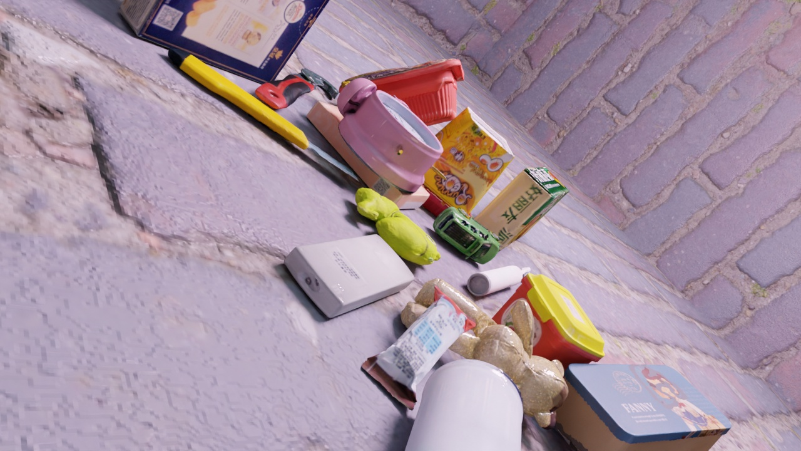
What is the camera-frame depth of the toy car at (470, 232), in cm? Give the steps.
Edge pixels: (439, 214), (493, 258)
True size parallel to the image plane: about 8.4 cm
Apparent size = sqrt((493 - 439)^2 + (258 - 214)^2) = 70 px
Focal length: about 570 px
Depth = focal length * true size / apparent size = 570 * 8.4 / 70 = 68.4 cm
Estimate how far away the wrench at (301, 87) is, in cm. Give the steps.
Edge pixels: (256, 96), (330, 82)
True size parallel to the image plane: about 9.1 cm
Apparent size = sqrt((330 - 256)^2 + (96 - 82)^2) = 75 px
Depth = focal length * true size / apparent size = 570 * 9.1 / 75 = 69.2 cm
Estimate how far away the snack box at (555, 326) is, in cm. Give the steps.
Edge pixels: (515, 291), (597, 361)
True size parallel to the image plane: about 10.6 cm
Apparent size = sqrt((597 - 515)^2 + (361 - 291)^2) = 108 px
Depth = focal length * true size / apparent size = 570 * 10.6 / 108 = 55.9 cm
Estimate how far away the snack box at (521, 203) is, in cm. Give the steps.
Edge pixels: (492, 233), (552, 174)
True size parallel to the image plane: about 13.5 cm
Apparent size = sqrt((552 - 492)^2 + (233 - 174)^2) = 84 px
Depth = focal length * true size / apparent size = 570 * 13.5 / 84 = 91.6 cm
